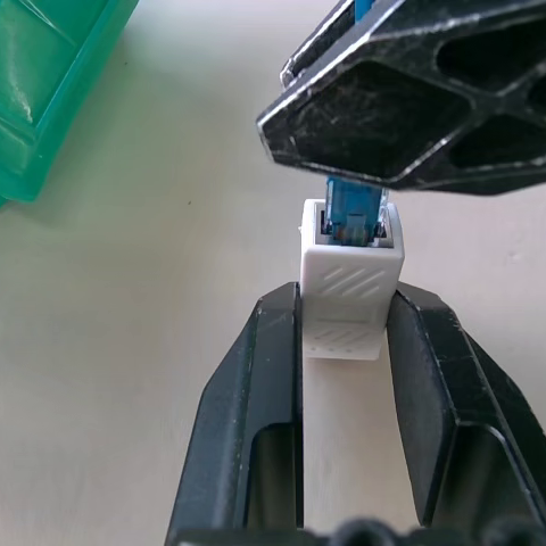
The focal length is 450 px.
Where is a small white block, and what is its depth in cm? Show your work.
Position in the image: (347, 281)
Opposite edges: (300, 278), (397, 282)
Apparent size = sqrt((397 - 300)^2 + (282 - 278)^2) = 97 px
True size ≈ 1.9 cm
Depth = focal length * true size / apparent size = 450 * 1.9 / 97 = 8.8 cm
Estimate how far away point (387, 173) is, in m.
0.062
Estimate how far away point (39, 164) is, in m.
0.123
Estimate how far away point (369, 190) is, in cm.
7.8
